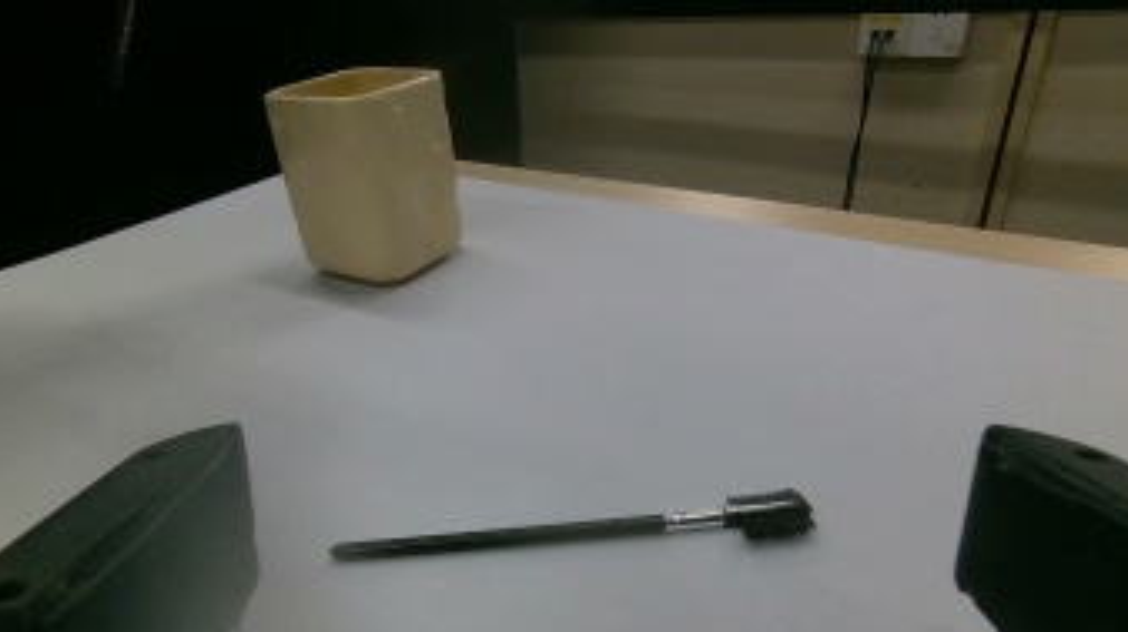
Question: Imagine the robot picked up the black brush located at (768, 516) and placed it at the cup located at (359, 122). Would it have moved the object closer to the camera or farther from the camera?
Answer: farther

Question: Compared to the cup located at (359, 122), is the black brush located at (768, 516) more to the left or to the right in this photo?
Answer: right

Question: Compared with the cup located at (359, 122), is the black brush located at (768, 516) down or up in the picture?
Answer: down

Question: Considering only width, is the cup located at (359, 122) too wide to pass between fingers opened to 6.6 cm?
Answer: yep

